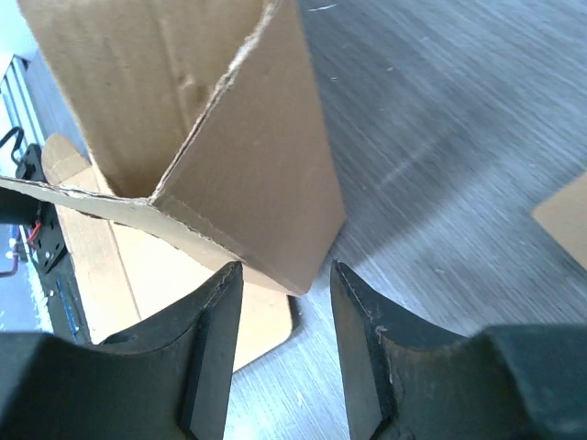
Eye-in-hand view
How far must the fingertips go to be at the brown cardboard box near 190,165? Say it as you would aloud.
Seven centimetres.
